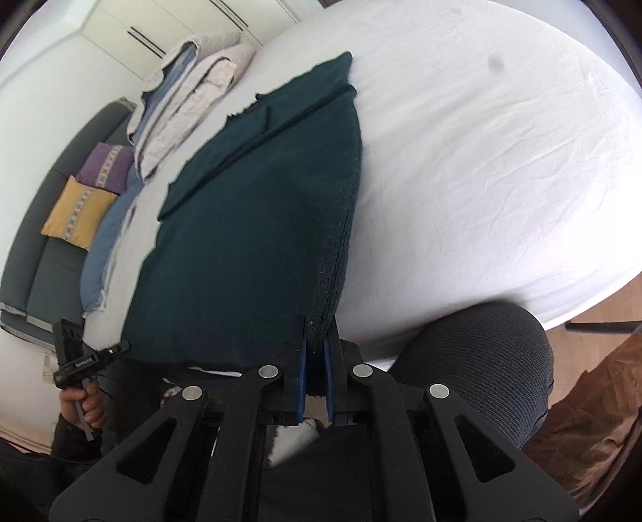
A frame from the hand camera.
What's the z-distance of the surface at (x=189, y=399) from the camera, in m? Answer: Estimated at 0.06 metres.
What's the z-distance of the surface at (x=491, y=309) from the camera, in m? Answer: Estimated at 0.13 metres.
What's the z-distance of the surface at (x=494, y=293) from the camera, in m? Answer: Estimated at 0.14 metres.
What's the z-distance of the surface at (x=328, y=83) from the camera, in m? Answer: Estimated at 0.33 metres.
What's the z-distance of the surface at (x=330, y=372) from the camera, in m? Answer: Estimated at 0.08 metres.
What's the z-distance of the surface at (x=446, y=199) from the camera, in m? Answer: Estimated at 0.17 metres.
